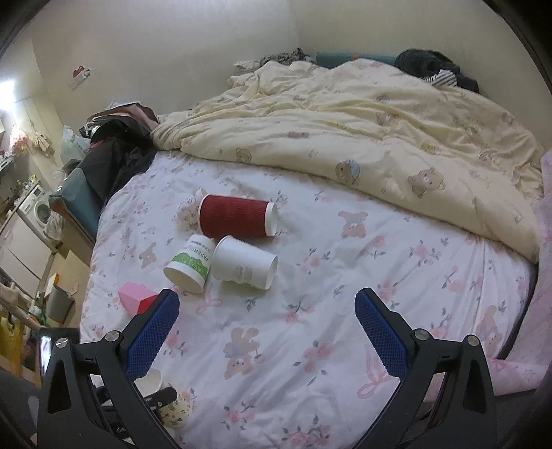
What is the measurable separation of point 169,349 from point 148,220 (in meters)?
0.358

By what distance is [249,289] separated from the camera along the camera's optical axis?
30.7 centimetres

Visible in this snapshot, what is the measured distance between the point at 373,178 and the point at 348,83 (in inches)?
20.68

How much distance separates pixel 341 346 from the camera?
0.213 m

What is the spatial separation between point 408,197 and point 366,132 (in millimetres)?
230

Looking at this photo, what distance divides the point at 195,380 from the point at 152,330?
0.713 ft

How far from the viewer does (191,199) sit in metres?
0.421

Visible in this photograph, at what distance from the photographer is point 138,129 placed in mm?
958

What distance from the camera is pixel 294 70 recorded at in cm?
92.0

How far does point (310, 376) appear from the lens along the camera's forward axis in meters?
0.200

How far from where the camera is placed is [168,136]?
79.1 cm

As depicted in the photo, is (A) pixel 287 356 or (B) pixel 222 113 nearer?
(A) pixel 287 356

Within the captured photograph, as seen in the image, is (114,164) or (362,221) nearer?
(362,221)

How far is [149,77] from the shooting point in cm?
106.4

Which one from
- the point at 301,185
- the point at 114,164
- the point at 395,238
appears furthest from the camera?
the point at 114,164

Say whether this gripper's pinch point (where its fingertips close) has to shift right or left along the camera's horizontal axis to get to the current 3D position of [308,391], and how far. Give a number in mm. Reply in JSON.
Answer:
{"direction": "right", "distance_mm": 45}

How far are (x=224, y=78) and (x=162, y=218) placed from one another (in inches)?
52.02

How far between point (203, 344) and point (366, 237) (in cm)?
29.1

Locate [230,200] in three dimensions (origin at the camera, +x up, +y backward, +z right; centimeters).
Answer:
(5.0, -36.3, -6.4)

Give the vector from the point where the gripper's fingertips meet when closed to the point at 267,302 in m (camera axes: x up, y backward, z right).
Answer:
(-0.066, -0.160, 0.000)

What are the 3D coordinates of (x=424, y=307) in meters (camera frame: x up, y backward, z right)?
(-0.097, -0.196, 0.193)

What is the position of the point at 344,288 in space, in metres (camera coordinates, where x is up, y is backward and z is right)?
(-0.079, -0.266, 0.103)

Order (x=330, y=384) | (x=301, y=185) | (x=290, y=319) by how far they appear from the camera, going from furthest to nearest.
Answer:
(x=301, y=185) → (x=290, y=319) → (x=330, y=384)

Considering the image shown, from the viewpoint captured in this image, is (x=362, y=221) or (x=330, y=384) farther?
(x=362, y=221)

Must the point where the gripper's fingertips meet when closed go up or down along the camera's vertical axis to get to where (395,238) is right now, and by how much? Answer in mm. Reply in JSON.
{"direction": "up", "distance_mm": 23}

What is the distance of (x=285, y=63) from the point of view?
3.783ft

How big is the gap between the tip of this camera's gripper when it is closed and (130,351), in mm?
89
